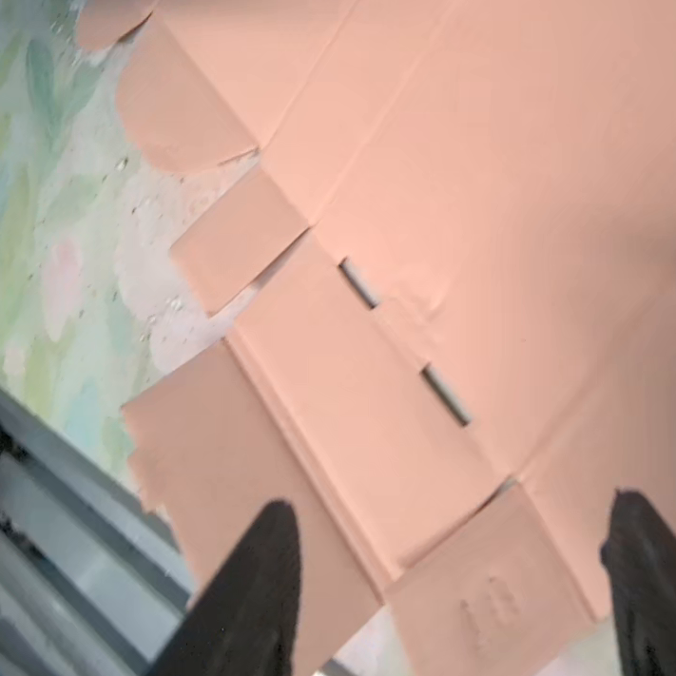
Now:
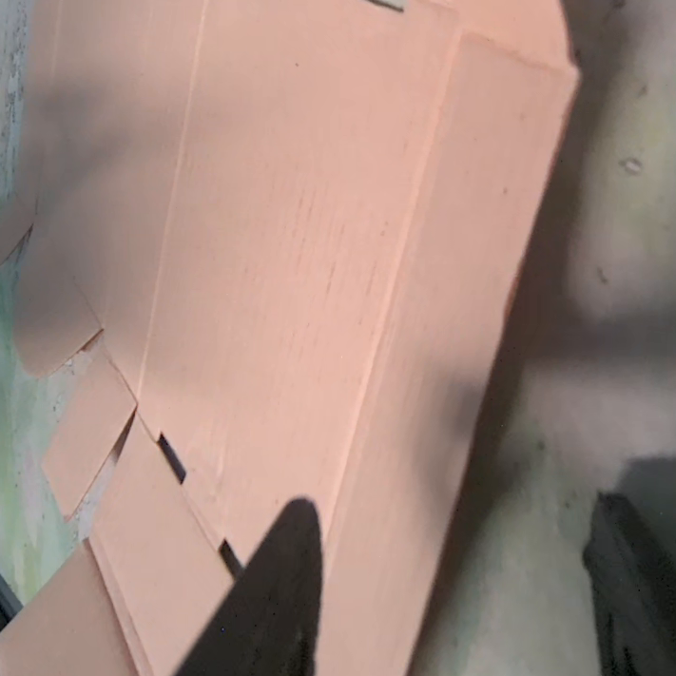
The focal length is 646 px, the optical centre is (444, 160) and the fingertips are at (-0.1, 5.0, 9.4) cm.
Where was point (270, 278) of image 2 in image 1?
[572, 150]
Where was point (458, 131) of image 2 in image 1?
out of view
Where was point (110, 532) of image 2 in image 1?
[260, 336]
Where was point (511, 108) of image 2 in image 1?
out of view
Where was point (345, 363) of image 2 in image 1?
[665, 240]
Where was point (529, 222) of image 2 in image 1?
out of view
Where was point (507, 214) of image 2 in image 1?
out of view
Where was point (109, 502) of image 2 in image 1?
[260, 309]
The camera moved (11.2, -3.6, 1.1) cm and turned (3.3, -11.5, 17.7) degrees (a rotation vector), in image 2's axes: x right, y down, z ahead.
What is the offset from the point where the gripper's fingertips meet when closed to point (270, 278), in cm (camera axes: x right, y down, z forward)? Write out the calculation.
Same point in image 1: (572, 150)
Lens distortion: small
Corrected for the turn = (572, 150) rotated by (-3.3, 11.5, -17.7) degrees = (708, 126)
Shift in x = 708 - 270 = 438 px
Pixels from centre = 708 - 444 = 264 px
Depth = (focal length * move right - pixels from centre * move ahead) / shift = (646 * 11.2 - 264 * 1.1) / 438 = (7235.2 - 290.4) / 438 = 6944.8 / 438 = 15.9 cm
Right of the camera ≈ -4.3 cm
Down from the camera ≈ 2.7 cm
From the fingertips = (right, down, depth) - fingertips = (-4.3, 2.7, 15.9) - (-0.1, 5.0, 9.4) = (-4.2, -2.3, 6.5) cm
If I closed now, would that point be between the fingertips? no
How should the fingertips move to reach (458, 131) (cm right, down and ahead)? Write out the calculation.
Same point in image 1: out of view, so can't triangulate
Depth ≈ 11.4 cm
Right of the camera = (x - centre x) * depth / focal length = (458 - 444) * 11.4 / 646 = 0.2 cm
Down from the camera = (y - centre y) * depth / focal length = (131 - 160) * 11.4 / 646 = -0.5 cm
From the fingertips = (right, down, depth) - fingertips = (0.2, -0.5, 11.4) - (-0.1, 5.0, 9.4) = (0.3, -5.5, 2.0) cm
If I closed now, would that point be between the fingertips? no
